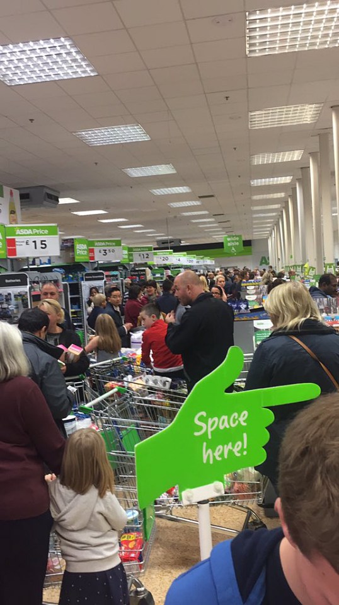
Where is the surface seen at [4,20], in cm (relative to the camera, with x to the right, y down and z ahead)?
(-162, -275, 498)

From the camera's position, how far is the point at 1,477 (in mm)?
2129

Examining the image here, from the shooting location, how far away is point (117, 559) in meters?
2.30

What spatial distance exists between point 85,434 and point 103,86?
5616 millimetres

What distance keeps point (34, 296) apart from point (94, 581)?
26.7 feet

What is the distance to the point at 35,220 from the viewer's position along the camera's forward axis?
19.1 metres

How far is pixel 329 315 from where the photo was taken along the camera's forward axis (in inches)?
241

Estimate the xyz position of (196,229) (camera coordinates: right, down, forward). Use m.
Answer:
(1.56, -4.13, 29.03)

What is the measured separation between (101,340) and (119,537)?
2929mm

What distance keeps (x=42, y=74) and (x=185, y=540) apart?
219 inches

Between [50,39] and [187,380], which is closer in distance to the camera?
[187,380]

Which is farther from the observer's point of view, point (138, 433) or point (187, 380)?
point (187, 380)

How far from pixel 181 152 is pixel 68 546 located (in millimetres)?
9418

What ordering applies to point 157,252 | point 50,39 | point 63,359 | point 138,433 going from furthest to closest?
point 157,252 → point 50,39 → point 63,359 → point 138,433

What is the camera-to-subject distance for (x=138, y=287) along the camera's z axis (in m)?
8.81

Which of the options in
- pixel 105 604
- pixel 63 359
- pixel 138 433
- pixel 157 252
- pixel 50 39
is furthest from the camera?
pixel 157 252

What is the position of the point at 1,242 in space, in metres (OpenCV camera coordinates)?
(-2.85, -1.02, 8.65)

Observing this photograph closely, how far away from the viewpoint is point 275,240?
103 ft

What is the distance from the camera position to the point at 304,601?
0.71m

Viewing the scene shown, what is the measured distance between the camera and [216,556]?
0.81 meters

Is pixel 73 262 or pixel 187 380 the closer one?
pixel 187 380

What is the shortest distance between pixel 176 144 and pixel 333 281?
456 centimetres

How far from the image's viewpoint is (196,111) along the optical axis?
26.5ft
